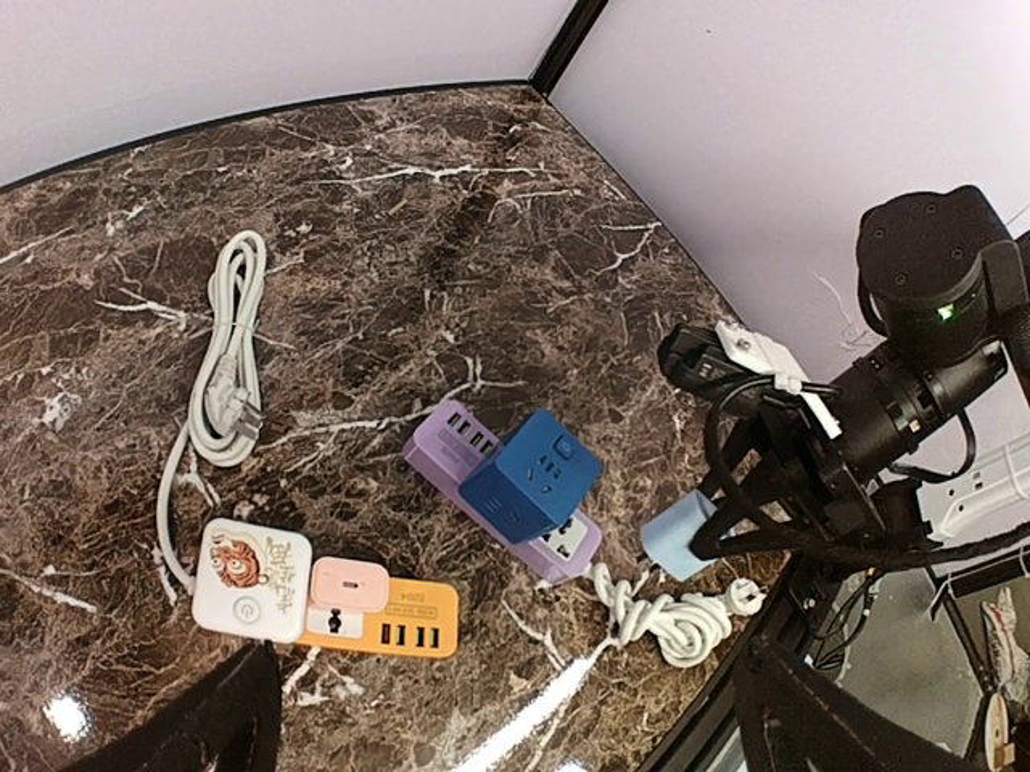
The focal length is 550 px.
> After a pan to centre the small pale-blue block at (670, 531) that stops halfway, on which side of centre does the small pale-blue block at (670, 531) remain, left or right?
right
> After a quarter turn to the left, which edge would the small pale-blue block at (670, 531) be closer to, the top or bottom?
top
